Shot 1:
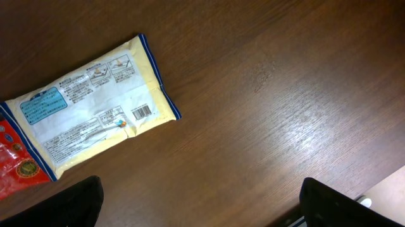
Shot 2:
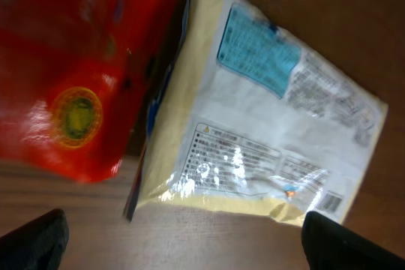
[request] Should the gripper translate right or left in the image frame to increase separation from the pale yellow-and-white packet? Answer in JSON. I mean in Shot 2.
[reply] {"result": "left"}
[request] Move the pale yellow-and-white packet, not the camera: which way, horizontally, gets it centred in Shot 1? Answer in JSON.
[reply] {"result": "right"}
